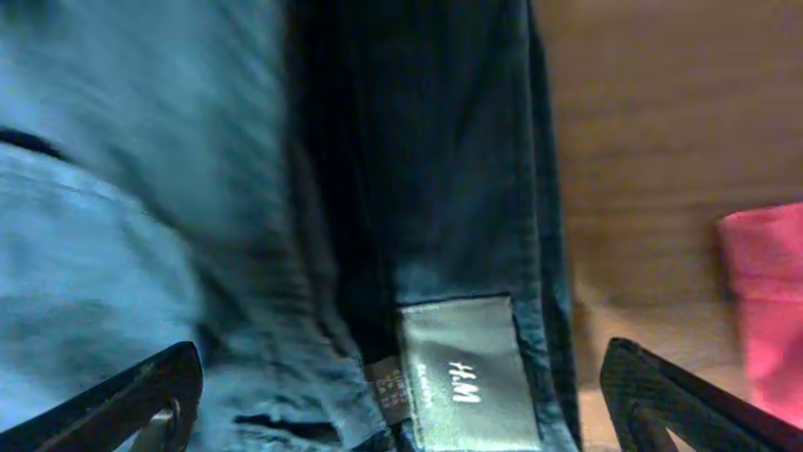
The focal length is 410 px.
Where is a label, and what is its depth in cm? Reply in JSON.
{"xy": [454, 365], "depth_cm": 11.9}
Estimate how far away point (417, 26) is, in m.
0.103
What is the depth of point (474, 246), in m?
0.112
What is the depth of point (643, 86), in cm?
10.0
